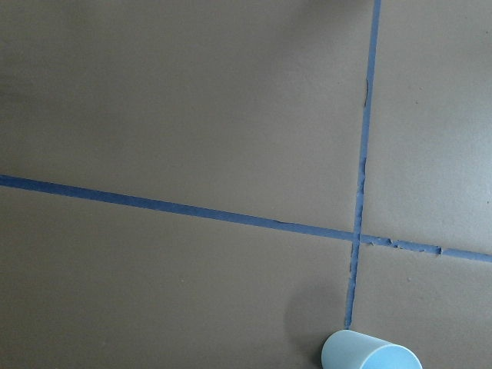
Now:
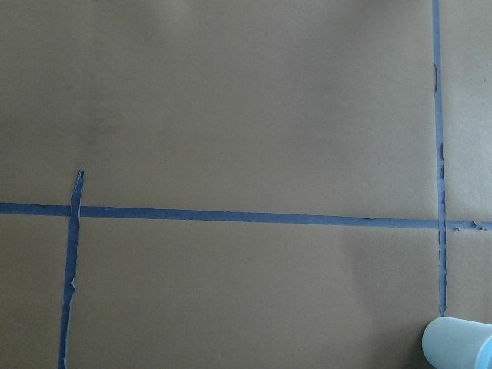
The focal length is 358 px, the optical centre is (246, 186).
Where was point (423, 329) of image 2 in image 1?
[324, 340]
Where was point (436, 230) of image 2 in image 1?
[349, 242]
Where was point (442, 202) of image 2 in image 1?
[359, 215]
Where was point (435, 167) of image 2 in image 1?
[356, 181]
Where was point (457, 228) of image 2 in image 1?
[372, 243]
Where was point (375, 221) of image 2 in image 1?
[288, 225]
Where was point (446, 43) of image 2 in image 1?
[381, 62]
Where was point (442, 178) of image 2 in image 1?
[361, 192]
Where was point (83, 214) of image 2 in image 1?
out of view
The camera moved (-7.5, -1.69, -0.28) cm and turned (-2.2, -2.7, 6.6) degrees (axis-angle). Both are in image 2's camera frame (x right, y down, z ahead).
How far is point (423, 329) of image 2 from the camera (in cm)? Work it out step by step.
In image 1: (324, 340)
Lens distortion: small
With the camera's turn undone = (324, 340) rotated by (2.2, 2.7, -6.6) degrees = (357, 315)
Parallax in x = 357 - 423 = -66 px
Pixels from centre = 357 - 246 = 111 px
Depth = (focal length * move right - pixels from centre * move ahead) / parallax = (358 * (-7.5) - 111 * (-0.28)) / (-66) = (-2685 - (-31.08)) / (-66) = -2653.92 / (-66) = 40.2 cm
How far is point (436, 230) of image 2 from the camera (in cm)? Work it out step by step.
In image 1: (349, 242)
Lens distortion: small
With the camera's turn undone = (349, 242) rotated by (2.2, 2.7, -6.6) degrees = (372, 215)
Parallax in x = 372 - 436 = -64 px
Pixels from centre = 372 - 246 = 126 px
Depth = (focal length * move right - pixels from centre * move ahead) / parallax = (358 * (-7.5) - 126 * (-0.28)) / (-64) = (-2685 - (-35.28)) / (-64) = -2649.72 / (-64) = 41.4 cm
